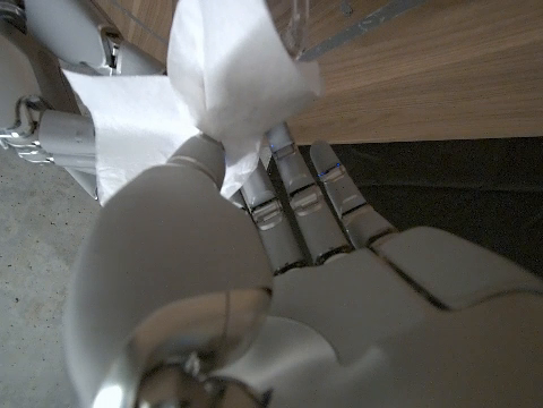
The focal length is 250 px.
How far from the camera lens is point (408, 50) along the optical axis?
33.7cm

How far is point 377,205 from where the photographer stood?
54.1 centimetres

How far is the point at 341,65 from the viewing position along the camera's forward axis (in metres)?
0.41

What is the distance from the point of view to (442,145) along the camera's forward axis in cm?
47.9

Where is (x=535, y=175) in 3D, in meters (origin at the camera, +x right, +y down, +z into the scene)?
(0.356, -0.035, 0.365)

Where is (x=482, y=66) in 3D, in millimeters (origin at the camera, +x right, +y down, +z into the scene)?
(247, -148, 316)

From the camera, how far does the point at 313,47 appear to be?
39.8cm

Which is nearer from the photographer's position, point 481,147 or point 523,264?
point 523,264

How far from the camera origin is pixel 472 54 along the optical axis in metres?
0.31

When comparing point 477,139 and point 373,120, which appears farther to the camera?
point 373,120

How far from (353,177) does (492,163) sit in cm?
25.5

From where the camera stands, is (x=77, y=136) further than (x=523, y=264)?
No

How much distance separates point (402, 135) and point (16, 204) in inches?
40.08

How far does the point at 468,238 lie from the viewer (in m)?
0.40

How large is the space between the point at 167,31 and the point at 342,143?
18.28 inches

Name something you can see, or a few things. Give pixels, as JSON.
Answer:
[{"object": "tissue", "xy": [208, 101]}]

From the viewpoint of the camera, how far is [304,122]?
0.65 m

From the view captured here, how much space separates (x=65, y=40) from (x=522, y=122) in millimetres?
516
